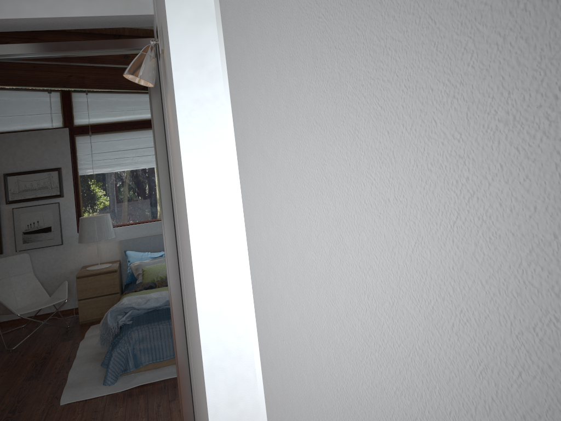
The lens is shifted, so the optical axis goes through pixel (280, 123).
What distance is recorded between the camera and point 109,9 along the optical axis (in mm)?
2183

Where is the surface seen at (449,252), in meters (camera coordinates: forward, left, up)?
(0.19, -0.07, -0.05)

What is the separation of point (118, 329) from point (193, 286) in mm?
2958

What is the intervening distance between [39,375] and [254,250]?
4.18 m

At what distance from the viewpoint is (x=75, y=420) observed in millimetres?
2986

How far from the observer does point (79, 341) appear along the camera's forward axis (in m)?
4.52

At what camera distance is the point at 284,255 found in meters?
0.43

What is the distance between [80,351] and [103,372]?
0.69m

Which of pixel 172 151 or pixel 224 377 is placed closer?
pixel 224 377

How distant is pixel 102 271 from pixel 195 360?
3.89 m

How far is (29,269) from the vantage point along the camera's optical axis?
17.3 feet

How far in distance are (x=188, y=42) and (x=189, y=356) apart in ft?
4.50

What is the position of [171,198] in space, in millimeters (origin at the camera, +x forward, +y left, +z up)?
(2204, 504, -343)

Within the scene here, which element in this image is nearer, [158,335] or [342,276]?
[342,276]

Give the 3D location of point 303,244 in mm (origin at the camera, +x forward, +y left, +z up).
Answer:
(375, -18, -95)

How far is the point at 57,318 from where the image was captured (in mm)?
5467

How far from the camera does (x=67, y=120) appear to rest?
236 inches

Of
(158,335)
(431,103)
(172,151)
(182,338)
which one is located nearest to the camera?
(431,103)

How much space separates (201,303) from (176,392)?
220 cm

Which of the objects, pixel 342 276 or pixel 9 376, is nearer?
pixel 342 276

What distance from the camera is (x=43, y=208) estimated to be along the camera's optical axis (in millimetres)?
5645

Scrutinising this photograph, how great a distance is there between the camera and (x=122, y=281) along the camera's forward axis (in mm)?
5822

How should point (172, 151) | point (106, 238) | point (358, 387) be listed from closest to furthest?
point (358, 387) → point (172, 151) → point (106, 238)
